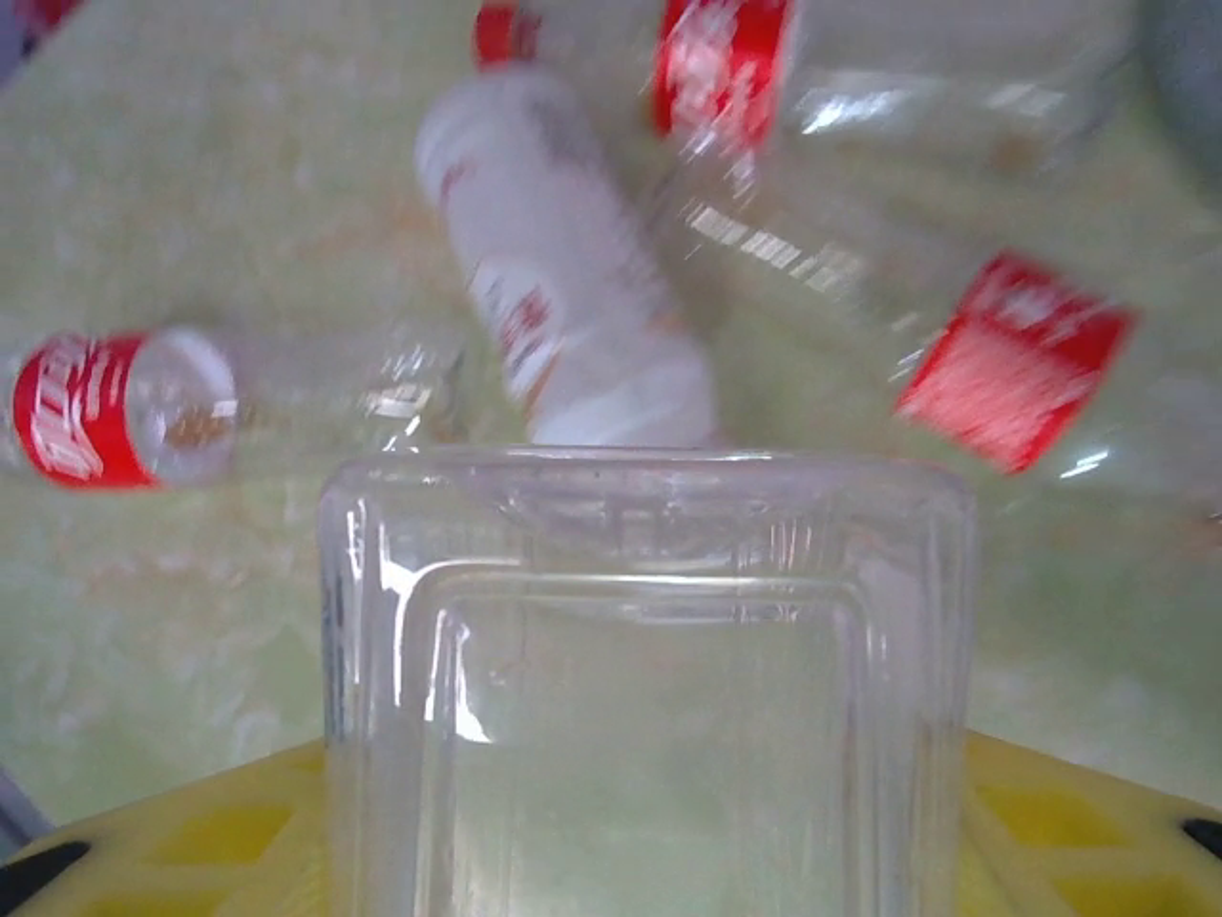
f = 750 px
> Suppose someone at the camera is told the red label at (1024, 352) is leftward of the white-capped bottle at (569, 291). Were they told the truth?
No
> If the white-capped bottle at (569, 291) were moved to the other side of the red label at (1024, 352), which way would it travel in the picture, left or right?
Right
